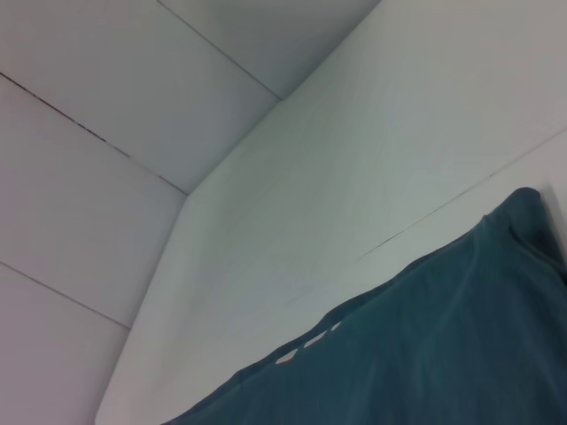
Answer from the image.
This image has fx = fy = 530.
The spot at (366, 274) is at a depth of forty-nine centimetres.
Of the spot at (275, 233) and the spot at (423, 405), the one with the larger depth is the spot at (275, 233).
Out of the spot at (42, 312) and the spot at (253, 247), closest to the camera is the spot at (253, 247).
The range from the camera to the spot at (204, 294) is eighty-two centimetres.
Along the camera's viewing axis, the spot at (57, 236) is one hundred six centimetres out.
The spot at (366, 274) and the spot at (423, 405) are fifteen centimetres apart.
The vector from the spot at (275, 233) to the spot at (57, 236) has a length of fifty-five centimetres.
